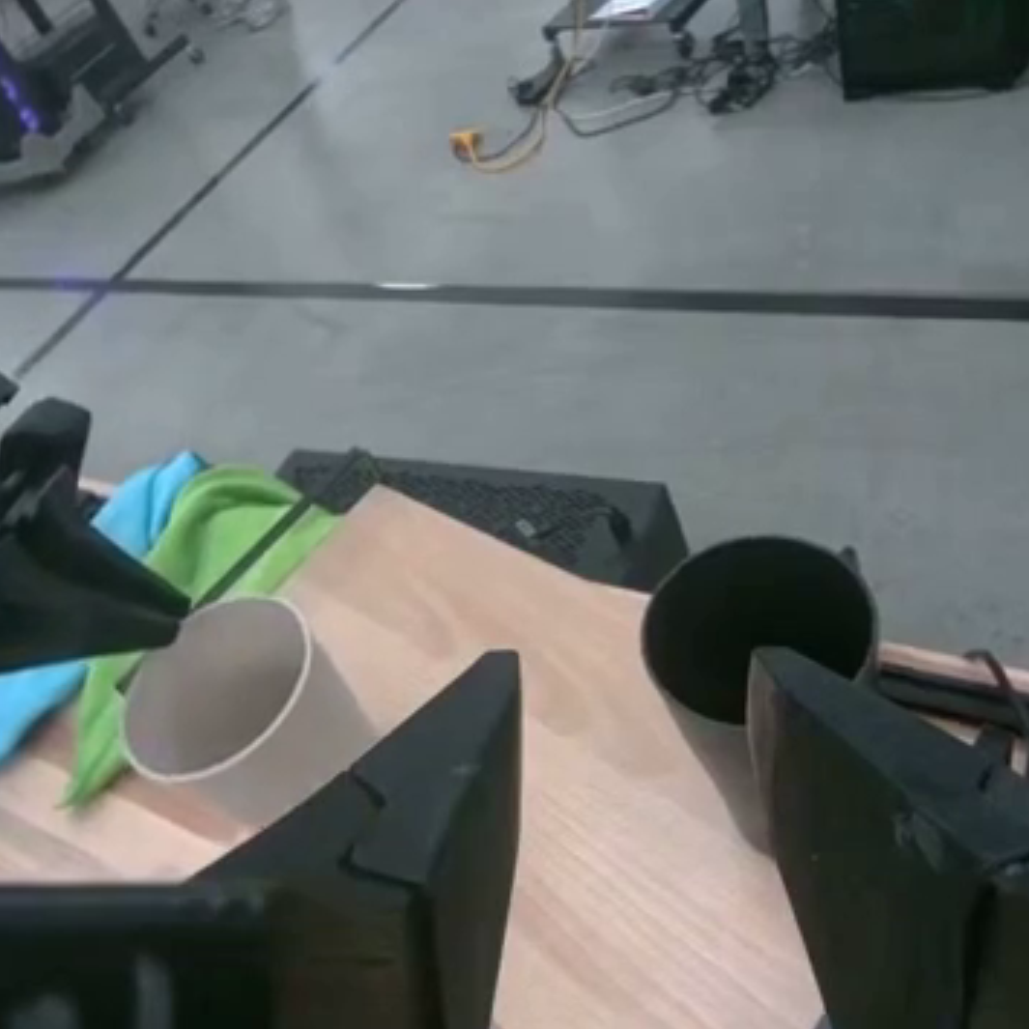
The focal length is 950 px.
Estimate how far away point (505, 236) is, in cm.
280.4
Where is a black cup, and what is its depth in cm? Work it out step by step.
Location: (763, 589)
Edges: (646, 664), (864, 586)
Span in pixels = √((864 - 646)² + (664 - 586)²) = 232 px
Real span ≈ 7.8 cm
Distance = focal length · real span / span in pixels = 950 · 7.8 / 232 = 31.9 cm
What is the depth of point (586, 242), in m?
2.635
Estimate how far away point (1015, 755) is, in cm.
51.7
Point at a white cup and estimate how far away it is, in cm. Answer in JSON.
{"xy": [282, 743], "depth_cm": 36.1}
